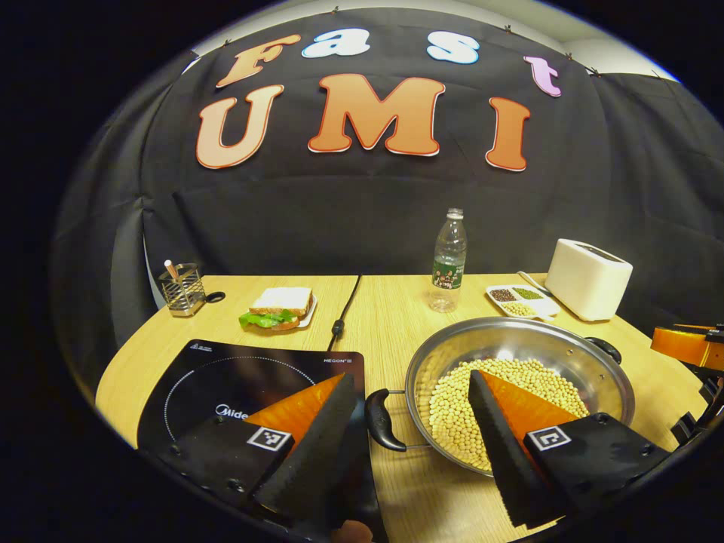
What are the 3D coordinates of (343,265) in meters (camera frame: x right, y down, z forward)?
(-0.055, -0.021, 0.707)

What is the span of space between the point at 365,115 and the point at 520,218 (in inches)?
23.44

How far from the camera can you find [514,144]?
53.9cm

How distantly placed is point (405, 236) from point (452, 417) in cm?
55.9

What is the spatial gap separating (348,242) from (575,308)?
0.612 m

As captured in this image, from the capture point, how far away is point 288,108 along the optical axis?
1.733 ft

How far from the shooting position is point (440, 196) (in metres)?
0.623

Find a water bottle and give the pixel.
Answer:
(449,262)

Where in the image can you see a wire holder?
(182, 288)

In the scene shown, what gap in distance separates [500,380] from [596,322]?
1.483 ft

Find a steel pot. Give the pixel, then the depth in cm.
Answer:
(590,362), 17.3 cm

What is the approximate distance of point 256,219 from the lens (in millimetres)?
659

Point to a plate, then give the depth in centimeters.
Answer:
(308, 315), 45.5 centimeters

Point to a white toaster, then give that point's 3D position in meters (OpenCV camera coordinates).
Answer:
[589,277], at (0.449, 0.013, 0.323)

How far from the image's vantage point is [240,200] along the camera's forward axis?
63.8 centimetres

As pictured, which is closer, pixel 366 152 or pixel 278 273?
pixel 366 152

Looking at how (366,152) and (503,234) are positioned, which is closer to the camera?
(366,152)

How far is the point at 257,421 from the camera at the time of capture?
0.275 ft

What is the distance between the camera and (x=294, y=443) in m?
0.070

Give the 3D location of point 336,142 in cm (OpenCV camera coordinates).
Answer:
(-8.7, -39.5, 57.3)

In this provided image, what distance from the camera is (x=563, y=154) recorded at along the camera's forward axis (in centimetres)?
51.8

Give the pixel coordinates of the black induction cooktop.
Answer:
[228,385]

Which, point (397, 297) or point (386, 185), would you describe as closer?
point (397, 297)
